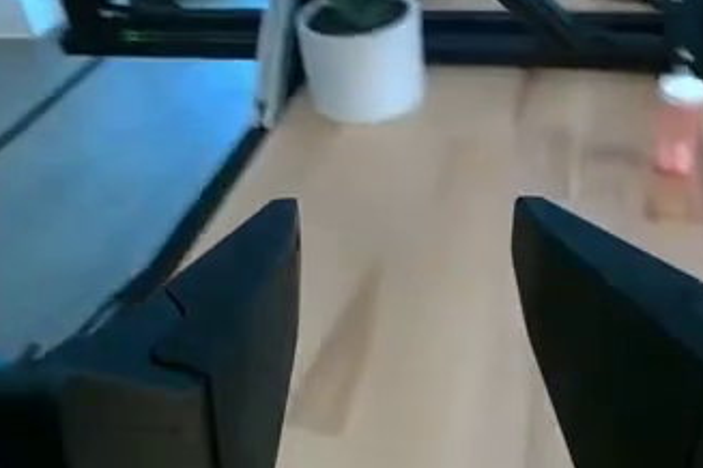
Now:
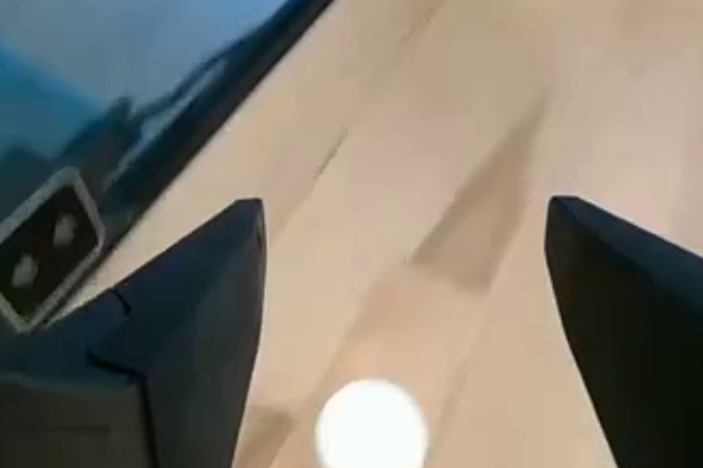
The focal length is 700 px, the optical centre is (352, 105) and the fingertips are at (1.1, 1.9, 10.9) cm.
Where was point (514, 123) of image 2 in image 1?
[353, 291]
